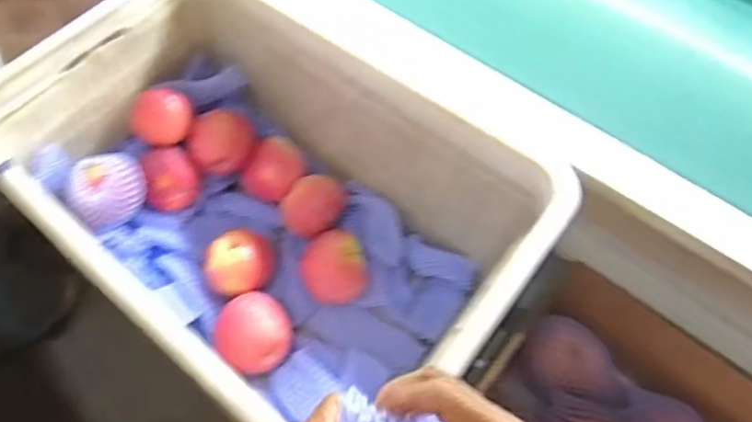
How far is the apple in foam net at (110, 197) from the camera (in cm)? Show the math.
Edge pixels: (64, 191), (146, 191)
Actual size: about 9.9 cm
Size in the image = 146 - 64 = 82 px
Focal length: about 550 px
Distance = focal length * actual size / size in the image = 550 * 9.9 / 82 = 66.4 cm
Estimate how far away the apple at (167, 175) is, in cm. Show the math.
Edge pixels: (171, 146), (171, 212)
Actual size: about 8.5 cm
Size in the image = 212 - 146 = 66 px
Distance = focal length * actual size / size in the image = 550 * 8.5 / 66 = 70.8 cm
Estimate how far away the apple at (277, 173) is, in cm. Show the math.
Edge pixels: (290, 141), (258, 199)
Actual size: about 9.2 cm
Size in the image = sqrt((290 - 258)^2 + (199 - 141)^2) = 66 px
Distance = focal length * actual size / size in the image = 550 * 9.2 / 66 = 76.7 cm
